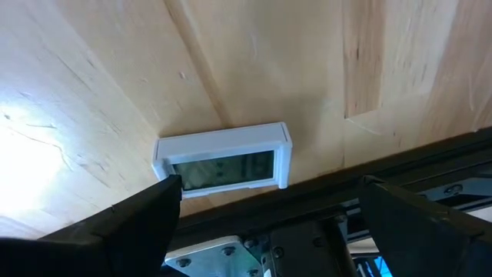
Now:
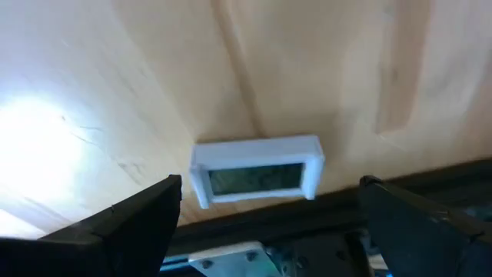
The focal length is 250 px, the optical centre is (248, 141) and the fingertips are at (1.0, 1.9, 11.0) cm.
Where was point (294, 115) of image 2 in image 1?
[258, 102]
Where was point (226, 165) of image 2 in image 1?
[193, 158]
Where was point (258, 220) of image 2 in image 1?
[234, 213]
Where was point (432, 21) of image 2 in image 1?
out of view
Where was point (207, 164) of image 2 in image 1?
[172, 158]
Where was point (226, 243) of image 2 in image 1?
[202, 239]
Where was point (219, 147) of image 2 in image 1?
[184, 140]
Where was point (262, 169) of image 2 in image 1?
[229, 160]
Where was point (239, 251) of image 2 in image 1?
[216, 246]
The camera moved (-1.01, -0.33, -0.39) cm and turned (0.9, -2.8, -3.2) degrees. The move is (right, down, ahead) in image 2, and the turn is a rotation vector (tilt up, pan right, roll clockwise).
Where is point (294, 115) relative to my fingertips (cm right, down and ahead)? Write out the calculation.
In image 1: (258, 102)
Lens distortion: small
Without the rotation = (258, 102) rotated by (-0.9, 2.8, 3.2) degrees = (272, 107)
Shift in x = 272 - 294 = -22 px
Pixels from centre = 272 - 248 = 24 px
Depth = (focal length · move right - pixels from centre · move ahead) / shift = (250 · (-1.01) - 24 · (-0.39)) / (-22) = (-252.5 - (-9.36)) / (-22) = -243.14 / (-22) = 11.1 cm
Right of the camera = (x - centre x) · depth / focal length = (294 - 248) · 11.1 / 250 = 2.0 cm
Down from the camera = (y - centre y) · depth / focal length = (115 - 141) · 11.1 / 250 = -1.2 cm
From the fingertips = (right, down, depth) - fingertips = (2.0, -1.2, 11.1) - (1.0, 1.9, 11.0) = (1.0, -3.1, 0.1) cm
If I closed now, would that point be between the fingertips? no
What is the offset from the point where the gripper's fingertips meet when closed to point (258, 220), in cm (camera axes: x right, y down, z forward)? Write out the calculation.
In image 1: (234, 213)
Lens distortion: small
Without the rotation = (234, 213) rotated by (-0.9, 2.8, 3.2) degrees = (242, 217)
Shift in x = 242 - 258 = -16 px
Pixels from centre = 242 - 248 = -6 px
Depth = (focal length · move right - pixels from centre · move ahead) / shift = (250 · (-1.01) - (-6) · (-0.39)) / (-16) = (-252.5 - 2.34) / (-16) = -254.84 / (-16) = 15.9 cm
Right of the camera = (x - centre x) · depth / focal length = (258 - 248) · 15.9 / 250 = 0.6 cm
Down from the camera = (y - centre y) · depth / focal length = (220 - 141) · 15.9 / 250 = 5.0 cm
From the fingertips = (right, down, depth) - fingertips = (0.6, 5.0, 15.9) - (1.0, 1.9, 11.0) = (-0.4, 3.1, 4.9) cm
If I closed now, would that point be between the fingertips? no
